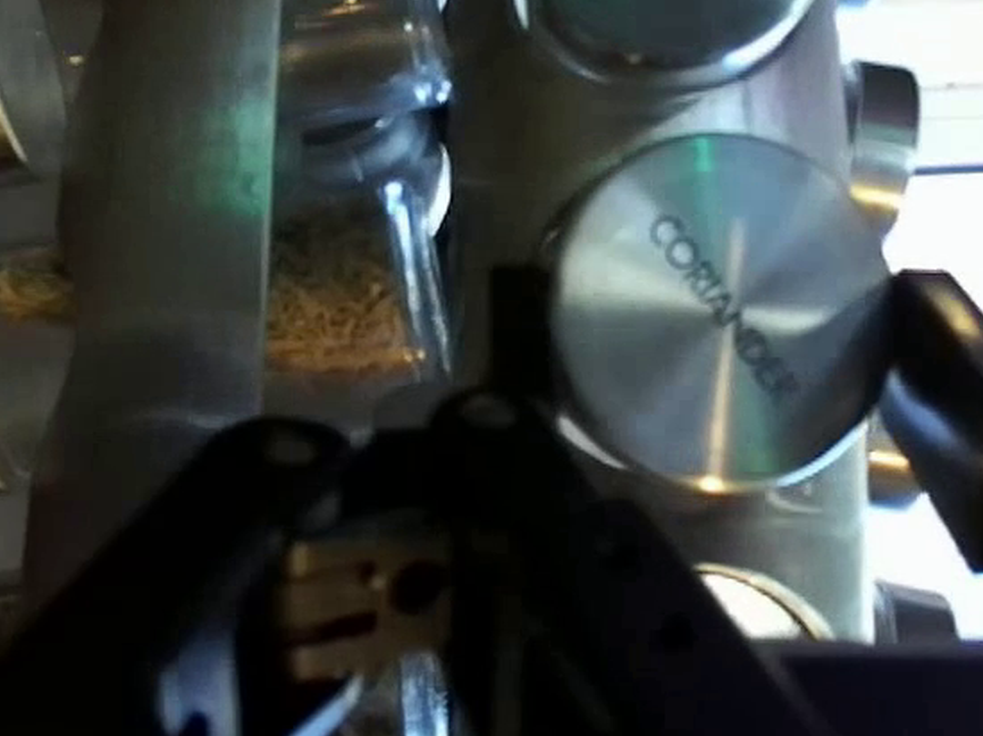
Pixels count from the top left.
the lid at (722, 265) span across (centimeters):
4
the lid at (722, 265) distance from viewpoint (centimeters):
15
